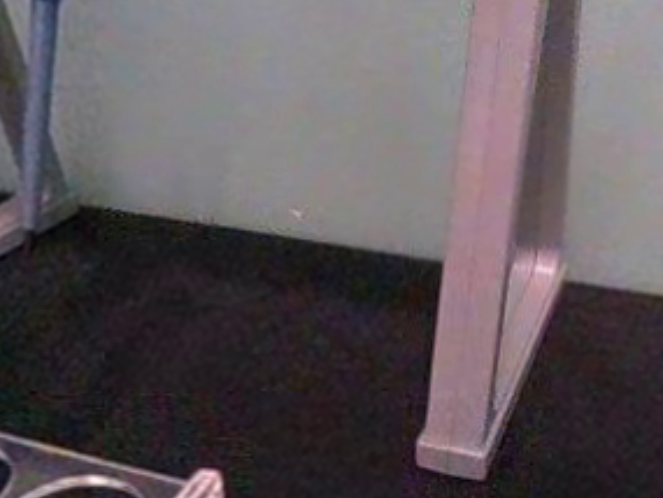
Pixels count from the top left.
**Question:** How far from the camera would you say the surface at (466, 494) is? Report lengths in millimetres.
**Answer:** 303 mm

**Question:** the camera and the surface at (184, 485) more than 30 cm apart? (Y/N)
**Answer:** N

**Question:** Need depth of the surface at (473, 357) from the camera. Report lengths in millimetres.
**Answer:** 304 mm

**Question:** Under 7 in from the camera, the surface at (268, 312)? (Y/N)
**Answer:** N

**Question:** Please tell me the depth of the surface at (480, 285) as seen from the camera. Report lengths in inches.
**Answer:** 11.8 in

